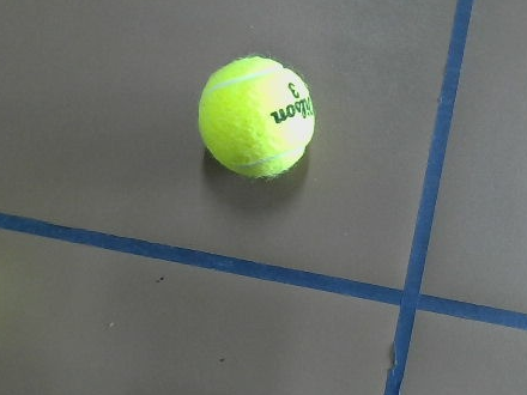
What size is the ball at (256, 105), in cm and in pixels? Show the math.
Physical size ≈ 6.7 cm
Edges: (256, 56), (256, 176)
Size in the image = 176 - 56 = 120 px
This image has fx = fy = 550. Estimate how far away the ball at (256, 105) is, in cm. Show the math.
Distance = focal length * physical size / size in the image = 550 * 6.7 / 120 = 30.7 cm
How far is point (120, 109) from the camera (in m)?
0.366
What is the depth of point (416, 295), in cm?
35.4
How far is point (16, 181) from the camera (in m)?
0.364
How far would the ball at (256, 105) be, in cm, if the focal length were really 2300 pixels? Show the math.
Distance = focal length * physical size / size in the image = 2300 * 6.7 / 120 = 128.4 cm
